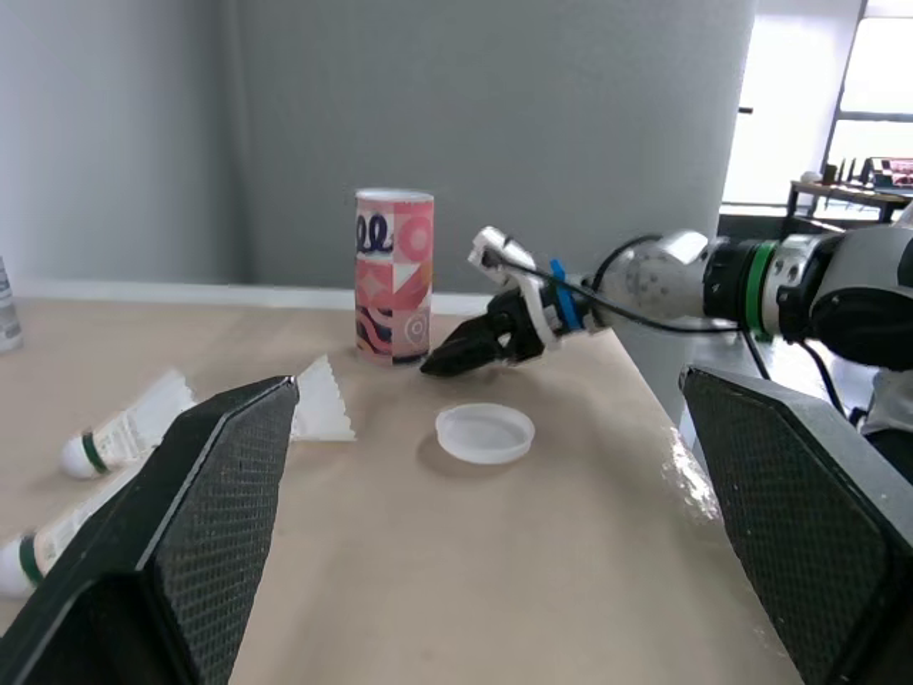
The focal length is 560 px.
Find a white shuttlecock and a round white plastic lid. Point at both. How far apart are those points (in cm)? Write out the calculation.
White shuttlecock: pixel (318, 420), depth ~ 36.8 cm
Round white plastic lid: pixel (482, 434), depth ~ 38.8 cm
Offset in the image plane ~ 10.9 cm
Depth offset = 38.8 - 36.8 = 2.0 cm
Distance = sqrt(offset in the image plane**2 + depth offset**2) = sqrt(10.9**2 + 2.0**2) = 11.1 cm
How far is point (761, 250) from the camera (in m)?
0.374
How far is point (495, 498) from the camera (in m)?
0.324
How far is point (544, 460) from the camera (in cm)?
36.2
